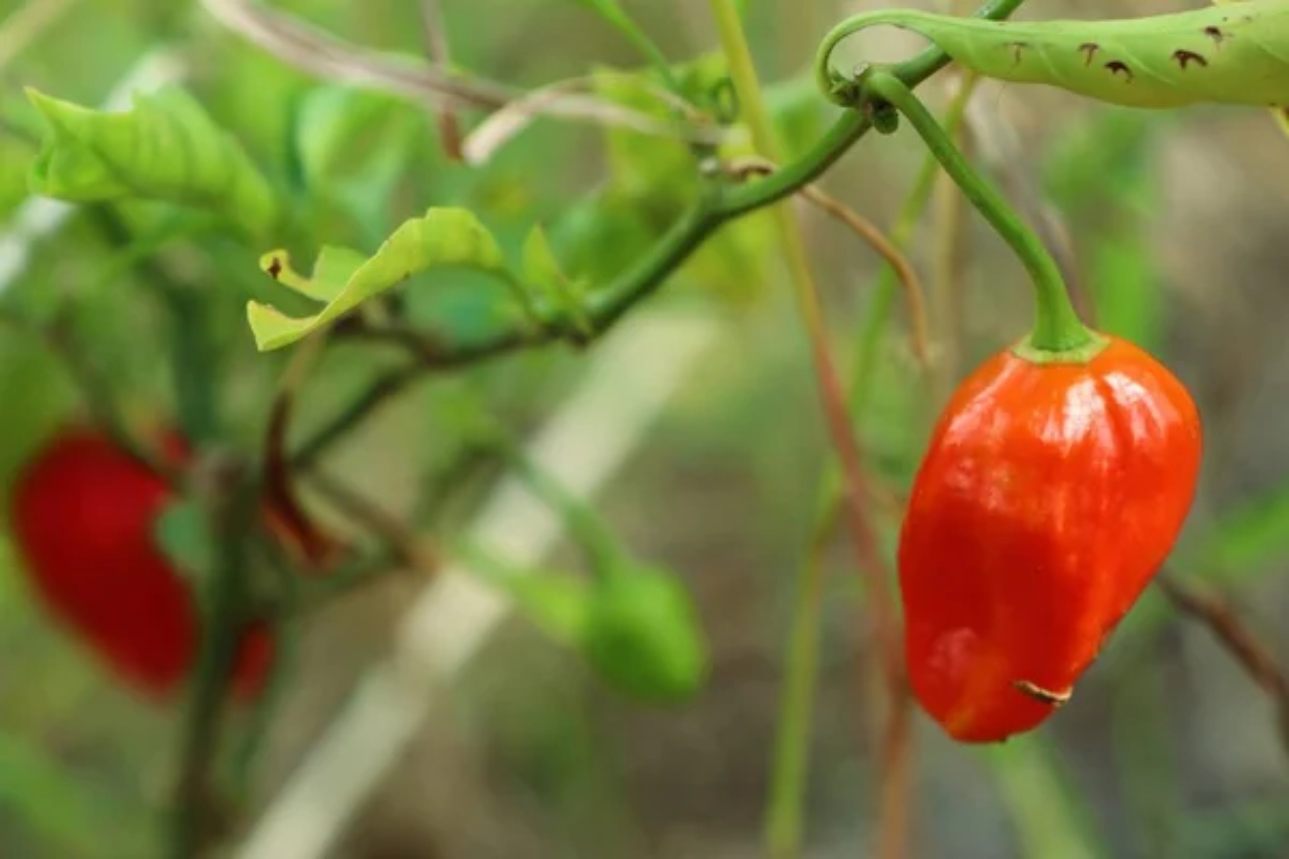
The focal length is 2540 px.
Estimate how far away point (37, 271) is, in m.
0.381
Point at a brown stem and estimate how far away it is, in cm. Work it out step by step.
Position in the image: (869, 239)
Endpoints: (744, 157), (929, 336)
Apparent size = sqrt((929 - 744)**2 + (336 - 157)**2) = 257 px
Real size ~ 2.9 cm
Distance = focal length * real size / apparent size = 2540 * 2.9 / 257 = 28.7 cm
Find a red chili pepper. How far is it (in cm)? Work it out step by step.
Position in the image: (1038, 531)
Endpoints: (944, 724), (1128, 346)
Apparent size = sqrt((1128 - 944)**2 + (724 - 346)**2) = 420 px
Real size ~ 3.9 cm
Distance = focal length * real size / apparent size = 2540 * 3.9 / 420 = 23.6 cm
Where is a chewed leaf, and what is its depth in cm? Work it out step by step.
Position in the image: (383, 271)
Endpoints: (252, 329), (486, 228)
Apparent size = sqrt((486 - 252)**2 + (329 - 228)**2) = 255 px
Real size ~ 2.4 cm
Distance = focal length * real size / apparent size = 2540 * 2.4 / 255 = 23.9 cm
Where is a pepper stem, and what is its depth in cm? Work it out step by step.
Position in the image: (997, 213)
Endpoints: (875, 69), (1083, 346)
Apparent size = sqrt((1083 - 875)**2 + (346 - 69)**2) = 346 px
Real size ~ 3.3 cm
Distance = focal length * real size / apparent size = 2540 * 3.3 / 346 = 24.2 cm
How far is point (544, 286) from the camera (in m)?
0.282
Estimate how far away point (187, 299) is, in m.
0.394
